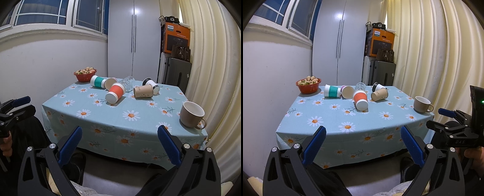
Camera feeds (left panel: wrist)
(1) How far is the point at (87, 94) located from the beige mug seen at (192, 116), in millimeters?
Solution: Around 497 mm.
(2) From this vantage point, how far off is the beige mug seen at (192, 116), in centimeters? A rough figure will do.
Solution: It's about 24 cm away.
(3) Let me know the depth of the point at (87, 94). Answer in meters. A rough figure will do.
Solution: Around 0.50 m.
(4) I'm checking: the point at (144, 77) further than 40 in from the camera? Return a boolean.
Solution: True
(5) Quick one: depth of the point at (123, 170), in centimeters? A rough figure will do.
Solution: I'd estimate 48 cm.
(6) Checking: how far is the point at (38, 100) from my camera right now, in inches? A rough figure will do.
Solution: 22 in from the camera.
